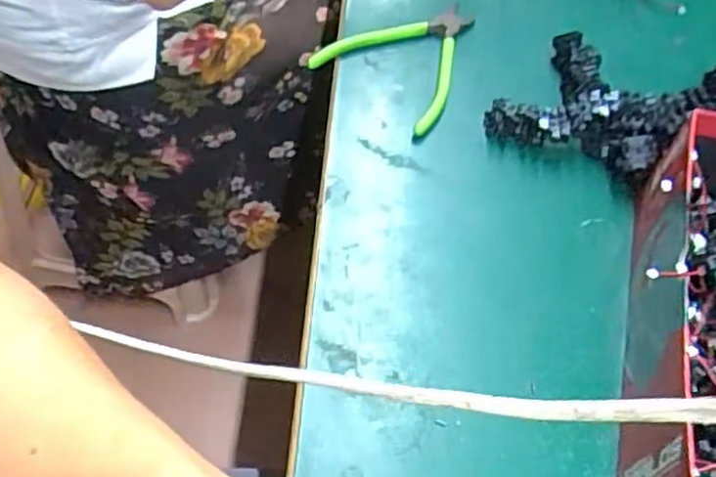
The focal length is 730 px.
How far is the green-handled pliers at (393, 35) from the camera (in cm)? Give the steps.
Edge pixels: (310, 53), (429, 133)
True size across the line of sight ~ 11.5 cm
Size in pixels = sqrt((429 - 310)**2 + (133 - 53)**2) = 143 px
Depth = focal length * true size / size in pixels = 730 * 11.5 / 143 = 58.7 cm
